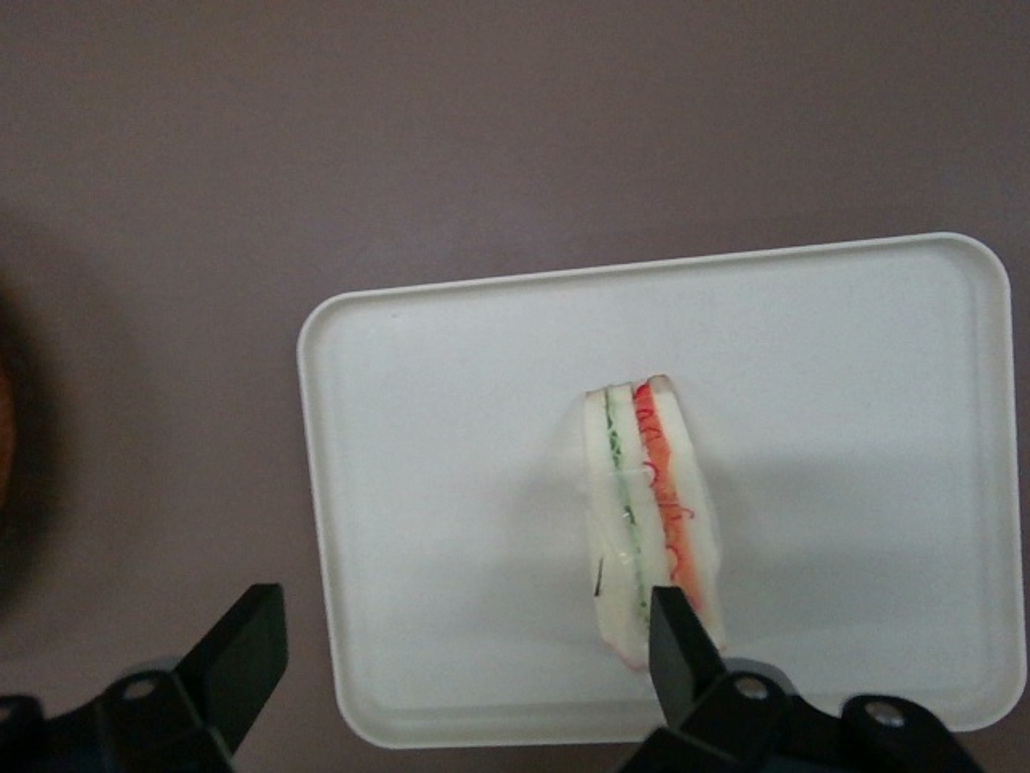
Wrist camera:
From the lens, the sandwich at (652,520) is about 289 mm away.
